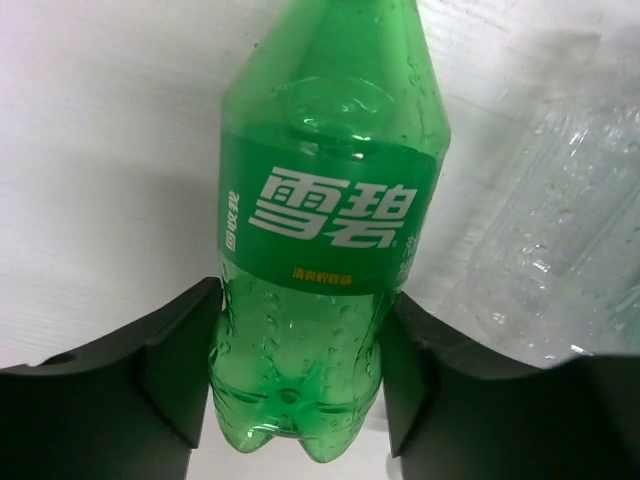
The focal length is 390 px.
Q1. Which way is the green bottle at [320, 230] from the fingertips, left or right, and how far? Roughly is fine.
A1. Right: 7 mm.

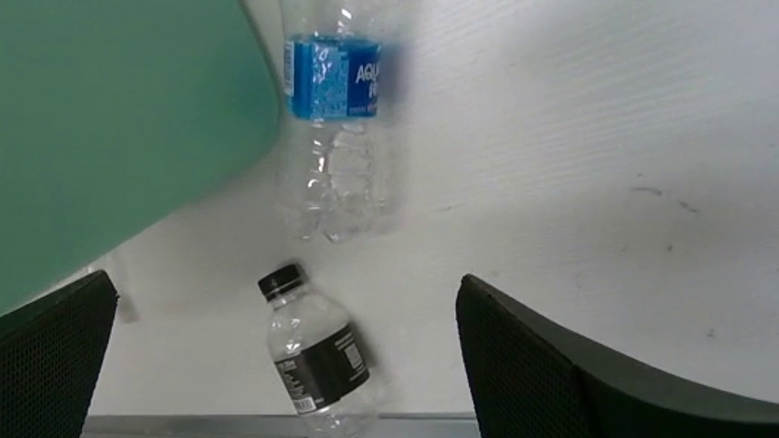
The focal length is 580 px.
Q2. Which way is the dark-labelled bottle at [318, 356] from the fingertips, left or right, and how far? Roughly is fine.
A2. Right: 12 mm.

